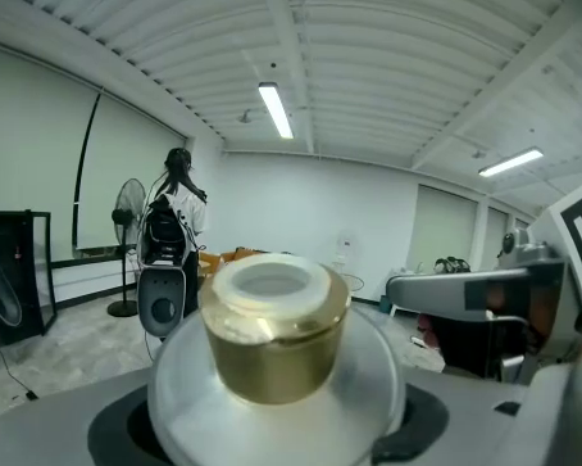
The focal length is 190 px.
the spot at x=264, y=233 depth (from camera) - 155 in
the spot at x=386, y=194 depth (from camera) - 142 in
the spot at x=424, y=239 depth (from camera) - 136 in
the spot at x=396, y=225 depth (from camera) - 140 in
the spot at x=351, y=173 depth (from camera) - 147 in
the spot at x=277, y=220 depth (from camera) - 154 in
